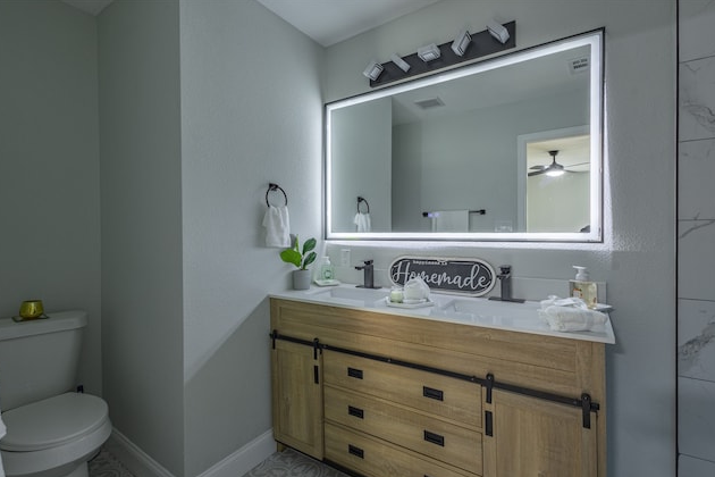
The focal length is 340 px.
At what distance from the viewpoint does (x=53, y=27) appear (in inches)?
72.9

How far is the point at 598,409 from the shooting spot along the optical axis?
3.51 ft

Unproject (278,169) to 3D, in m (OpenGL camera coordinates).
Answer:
(-0.46, 0.40, -1.97)

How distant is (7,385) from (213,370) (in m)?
0.92

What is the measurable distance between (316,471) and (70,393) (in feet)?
4.24

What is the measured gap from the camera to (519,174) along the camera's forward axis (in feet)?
5.52

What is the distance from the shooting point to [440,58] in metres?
1.83

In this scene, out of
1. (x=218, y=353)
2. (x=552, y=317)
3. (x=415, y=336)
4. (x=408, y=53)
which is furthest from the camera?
(x=408, y=53)

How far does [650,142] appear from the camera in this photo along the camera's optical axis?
1.36 metres

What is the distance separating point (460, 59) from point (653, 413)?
5.94 feet

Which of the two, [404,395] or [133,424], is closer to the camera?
[404,395]

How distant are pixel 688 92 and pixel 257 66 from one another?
1935mm

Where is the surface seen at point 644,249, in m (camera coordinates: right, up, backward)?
(1.16, -0.04, -1.37)

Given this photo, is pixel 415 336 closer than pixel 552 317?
No

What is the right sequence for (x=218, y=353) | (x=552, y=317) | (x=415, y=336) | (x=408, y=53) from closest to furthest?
(x=552, y=317) < (x=415, y=336) < (x=218, y=353) < (x=408, y=53)

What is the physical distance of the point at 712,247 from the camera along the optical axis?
126 cm

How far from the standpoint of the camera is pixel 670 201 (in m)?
1.33

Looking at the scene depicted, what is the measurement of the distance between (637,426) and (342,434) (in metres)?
1.25

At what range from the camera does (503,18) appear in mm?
1668

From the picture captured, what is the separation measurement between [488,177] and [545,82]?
502 mm

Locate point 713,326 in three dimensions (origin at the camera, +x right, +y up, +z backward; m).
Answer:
(1.33, -0.33, -1.26)

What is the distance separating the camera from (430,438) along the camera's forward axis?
4.52 feet

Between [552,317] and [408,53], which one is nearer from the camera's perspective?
[552,317]
